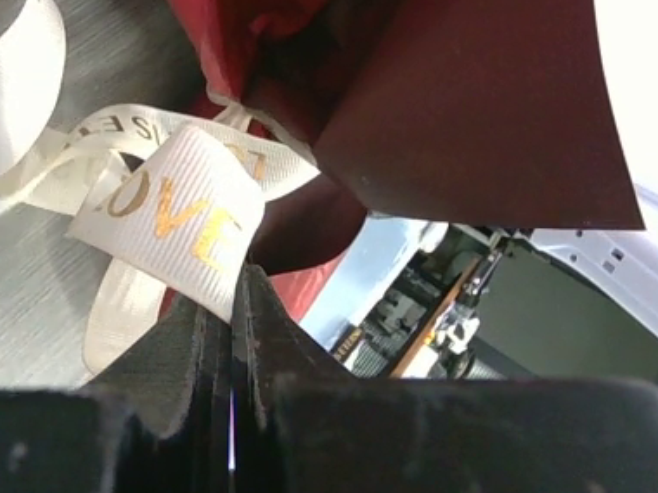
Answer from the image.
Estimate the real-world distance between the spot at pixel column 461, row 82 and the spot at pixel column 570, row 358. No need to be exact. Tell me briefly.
About 428 centimetres.
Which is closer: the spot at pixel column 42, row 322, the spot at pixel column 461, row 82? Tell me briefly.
the spot at pixel column 461, row 82
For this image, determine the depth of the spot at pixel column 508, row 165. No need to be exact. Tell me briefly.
It's roughly 14 centimetres from the lens.
